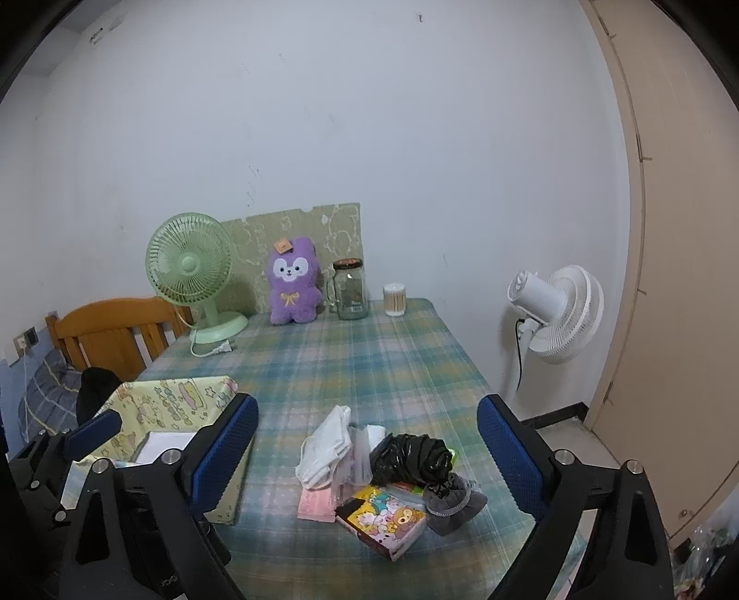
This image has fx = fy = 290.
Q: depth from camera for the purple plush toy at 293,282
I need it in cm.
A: 67.5 centimetres, roughly.
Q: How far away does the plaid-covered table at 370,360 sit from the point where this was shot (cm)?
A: That's 51.8 centimetres.
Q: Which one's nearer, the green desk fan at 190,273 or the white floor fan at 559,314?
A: The closer one is the green desk fan.
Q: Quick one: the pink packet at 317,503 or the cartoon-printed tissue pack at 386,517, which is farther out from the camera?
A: It would be the pink packet.
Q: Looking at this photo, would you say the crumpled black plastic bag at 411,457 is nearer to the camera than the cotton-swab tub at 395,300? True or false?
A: True.
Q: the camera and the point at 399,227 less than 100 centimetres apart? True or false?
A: True.
